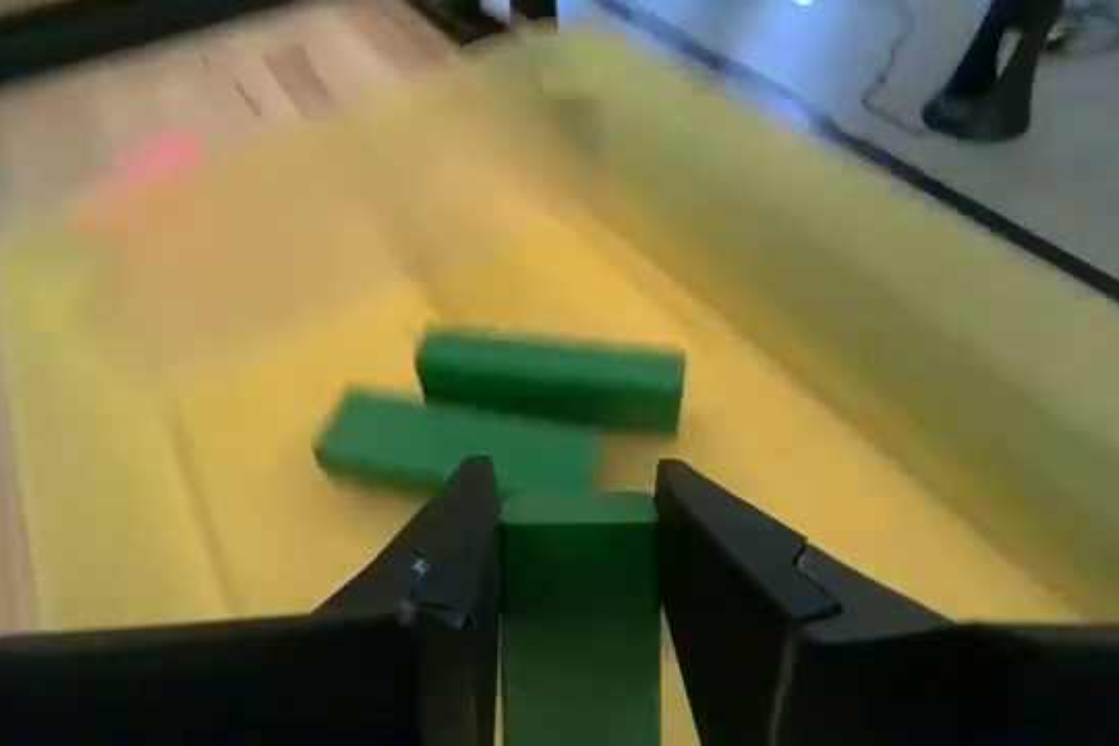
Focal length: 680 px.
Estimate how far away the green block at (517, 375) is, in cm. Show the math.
Actual span ≈ 7.3 cm
Endpoints: (416, 365), (682, 392)
Span in the image = √((682 − 416)² + (392 − 365)²) = 267 px
Depth = focal length × actual span / span in the image = 680 × 7.3 / 267 = 18.6 cm
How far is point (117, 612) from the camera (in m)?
0.173
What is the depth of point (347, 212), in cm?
28.1
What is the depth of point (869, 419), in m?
0.191
